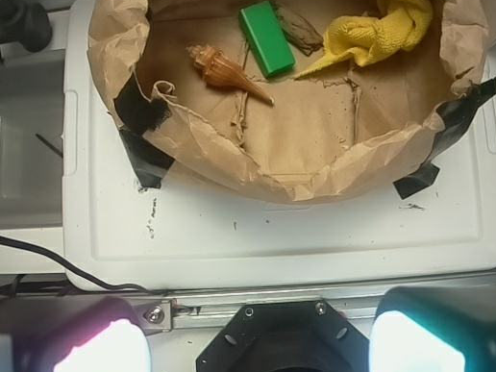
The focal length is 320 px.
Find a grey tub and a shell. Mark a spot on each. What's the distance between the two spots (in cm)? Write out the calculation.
Grey tub: at (2, 154), depth ≈ 38.2 cm
Shell: at (225, 71), depth ≈ 26.4 cm
Offset across the image ≈ 29.6 cm
Depth offset = 38.2 - 26.4 = 11.8 cm
Total distance = sqrt(offset across the image^2 + depth offset^2) = sqrt(29.6^2 + 11.8^2) = 31.9 cm
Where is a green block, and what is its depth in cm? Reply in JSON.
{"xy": [266, 37], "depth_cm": 27.7}
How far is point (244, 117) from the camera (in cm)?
28.8
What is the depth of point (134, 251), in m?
0.29
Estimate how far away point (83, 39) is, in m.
0.30
